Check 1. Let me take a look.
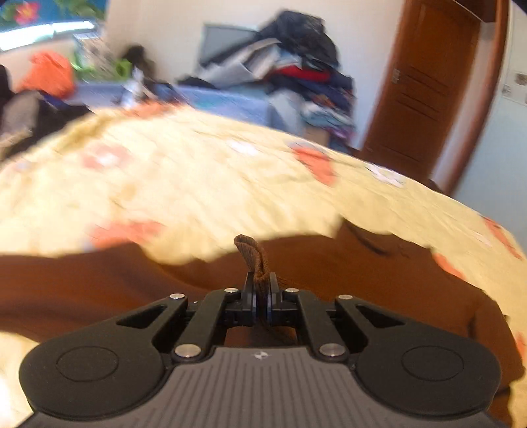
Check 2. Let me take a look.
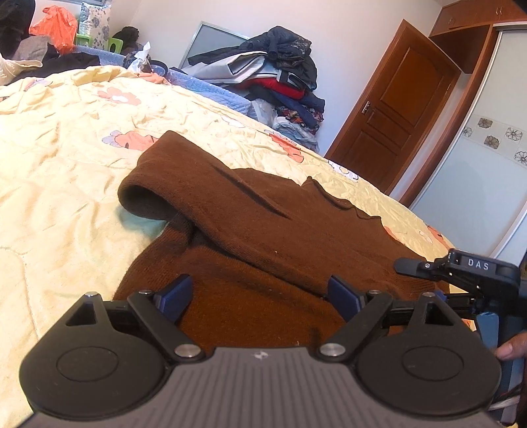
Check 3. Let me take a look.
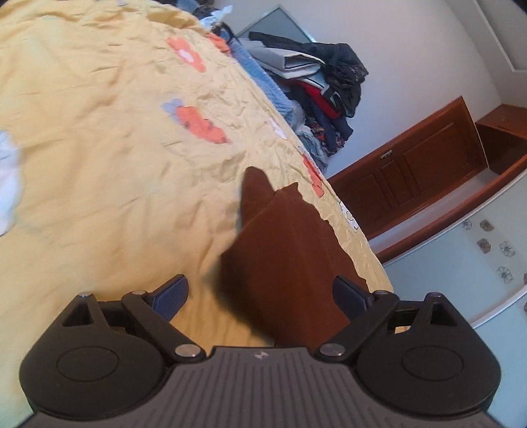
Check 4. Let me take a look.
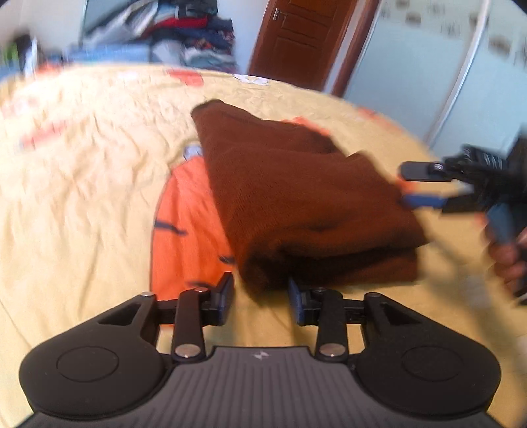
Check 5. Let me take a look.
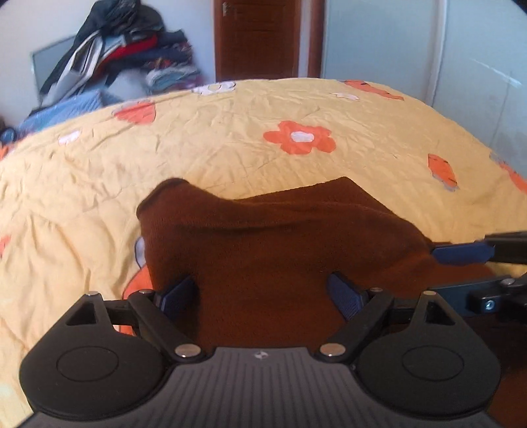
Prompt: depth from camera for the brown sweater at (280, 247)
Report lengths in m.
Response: 0.154

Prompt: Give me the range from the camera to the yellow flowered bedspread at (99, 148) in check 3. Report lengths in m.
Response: 0.135

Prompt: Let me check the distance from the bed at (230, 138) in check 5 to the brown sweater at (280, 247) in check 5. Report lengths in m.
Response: 0.213

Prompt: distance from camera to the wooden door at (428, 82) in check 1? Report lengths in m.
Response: 1.707

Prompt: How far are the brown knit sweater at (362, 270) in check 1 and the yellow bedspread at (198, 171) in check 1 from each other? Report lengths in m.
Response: 0.268

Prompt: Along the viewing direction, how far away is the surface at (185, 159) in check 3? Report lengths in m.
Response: 0.207

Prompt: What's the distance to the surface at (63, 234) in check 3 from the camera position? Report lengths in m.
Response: 0.094

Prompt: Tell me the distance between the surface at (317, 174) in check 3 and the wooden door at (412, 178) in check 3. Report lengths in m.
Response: 2.291

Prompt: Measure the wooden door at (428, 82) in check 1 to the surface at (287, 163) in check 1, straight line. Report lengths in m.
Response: 2.368

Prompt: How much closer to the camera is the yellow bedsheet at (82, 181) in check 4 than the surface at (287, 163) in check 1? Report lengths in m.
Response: 0.246

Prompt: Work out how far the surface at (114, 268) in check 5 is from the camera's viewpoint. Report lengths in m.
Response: 0.164

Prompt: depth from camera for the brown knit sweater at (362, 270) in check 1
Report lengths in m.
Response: 0.265

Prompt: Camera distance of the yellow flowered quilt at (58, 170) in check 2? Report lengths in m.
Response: 0.164

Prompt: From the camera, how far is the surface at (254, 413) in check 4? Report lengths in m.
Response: 0.040

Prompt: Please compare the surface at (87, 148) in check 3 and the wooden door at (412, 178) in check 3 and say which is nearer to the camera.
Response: surface at (87, 148) in check 3

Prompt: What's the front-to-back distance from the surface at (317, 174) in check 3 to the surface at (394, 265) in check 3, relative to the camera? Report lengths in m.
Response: 0.861

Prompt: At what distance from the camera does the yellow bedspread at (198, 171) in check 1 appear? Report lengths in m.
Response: 0.362

